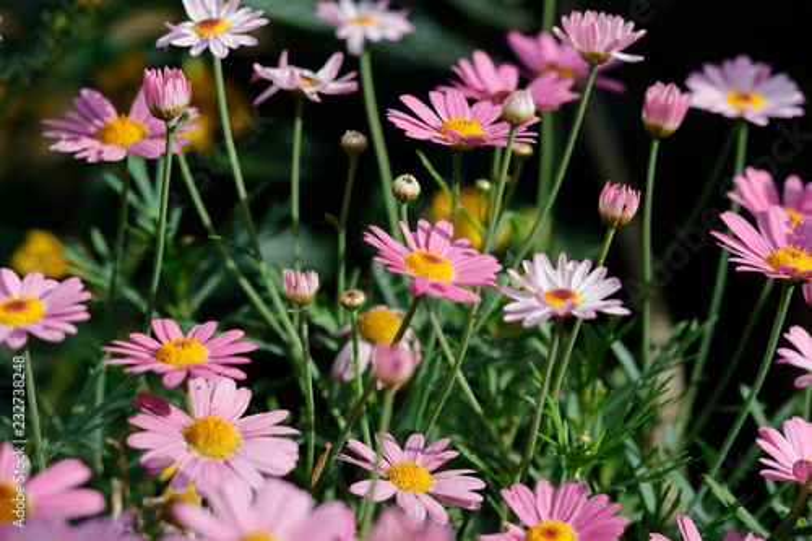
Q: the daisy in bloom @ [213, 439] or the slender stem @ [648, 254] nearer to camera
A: the daisy in bloom
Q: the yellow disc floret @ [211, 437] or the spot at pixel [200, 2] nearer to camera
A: the yellow disc floret @ [211, 437]
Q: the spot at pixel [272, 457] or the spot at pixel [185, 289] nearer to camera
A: the spot at pixel [272, 457]
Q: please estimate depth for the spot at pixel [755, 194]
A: 415mm
